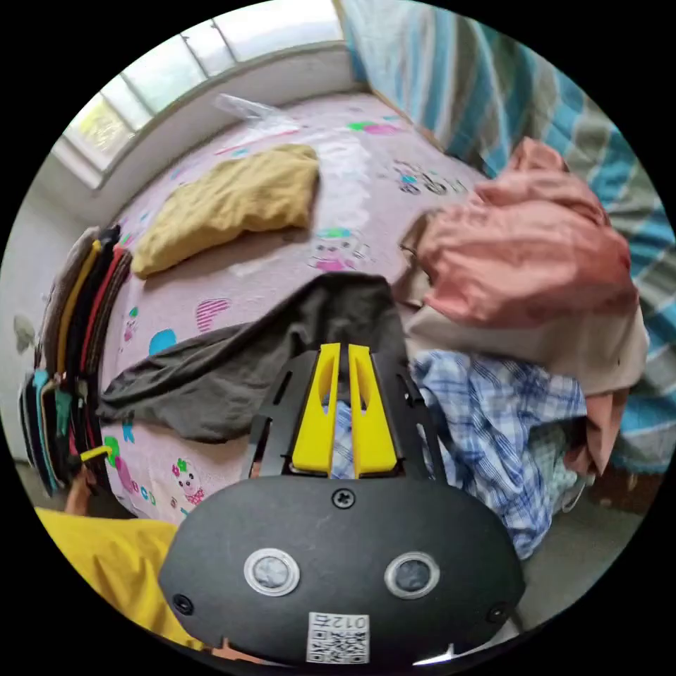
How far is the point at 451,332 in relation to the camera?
0.25 metres

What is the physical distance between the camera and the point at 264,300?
0.43m

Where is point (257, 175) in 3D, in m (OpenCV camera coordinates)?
(-0.234, -0.473, 0.437)

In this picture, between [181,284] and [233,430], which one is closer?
[233,430]

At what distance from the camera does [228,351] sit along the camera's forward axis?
38.7 cm

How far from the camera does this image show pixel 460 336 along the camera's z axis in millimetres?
243

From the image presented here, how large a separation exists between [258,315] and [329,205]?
0.35 meters

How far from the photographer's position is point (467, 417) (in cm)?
21.8

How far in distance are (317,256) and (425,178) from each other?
1.466ft

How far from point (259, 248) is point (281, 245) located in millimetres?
67

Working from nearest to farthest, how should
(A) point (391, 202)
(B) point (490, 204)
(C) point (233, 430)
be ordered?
(B) point (490, 204), (C) point (233, 430), (A) point (391, 202)

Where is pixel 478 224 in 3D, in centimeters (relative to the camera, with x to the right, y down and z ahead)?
(21.3, -17.5, 23.1)

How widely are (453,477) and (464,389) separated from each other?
0.12 meters

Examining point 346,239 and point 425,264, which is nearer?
point 425,264

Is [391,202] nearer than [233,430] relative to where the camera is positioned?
No

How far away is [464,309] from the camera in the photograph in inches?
8.38

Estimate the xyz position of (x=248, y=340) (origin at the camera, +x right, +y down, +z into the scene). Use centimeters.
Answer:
(-18.8, 0.4, 39.0)

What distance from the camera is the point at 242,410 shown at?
1.175 ft

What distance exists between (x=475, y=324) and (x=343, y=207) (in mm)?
453

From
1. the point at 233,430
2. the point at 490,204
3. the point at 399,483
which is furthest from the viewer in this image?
the point at 233,430

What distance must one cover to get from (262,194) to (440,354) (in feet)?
1.77

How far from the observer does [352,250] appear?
1.419 feet

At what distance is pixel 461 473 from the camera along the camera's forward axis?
0.21 metres
